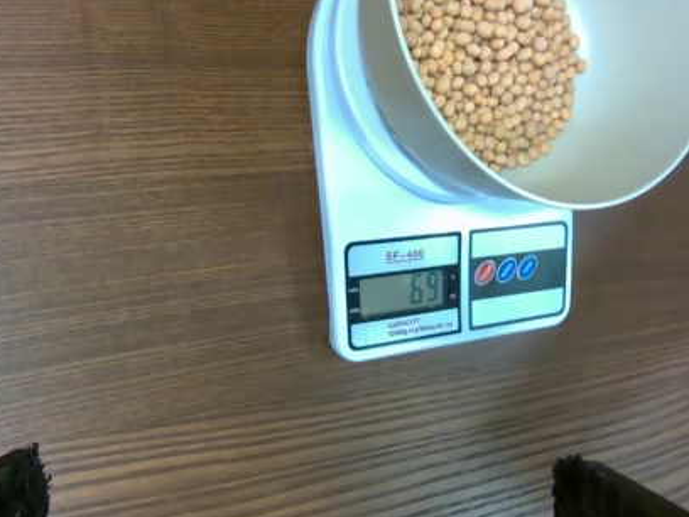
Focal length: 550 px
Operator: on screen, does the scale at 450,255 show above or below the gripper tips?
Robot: above
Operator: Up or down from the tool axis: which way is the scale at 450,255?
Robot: down
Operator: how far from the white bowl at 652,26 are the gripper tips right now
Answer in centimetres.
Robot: 28 centimetres
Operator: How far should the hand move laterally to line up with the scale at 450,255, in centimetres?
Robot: 7 centimetres to the right
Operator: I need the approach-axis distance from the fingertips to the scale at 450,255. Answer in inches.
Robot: 8 inches
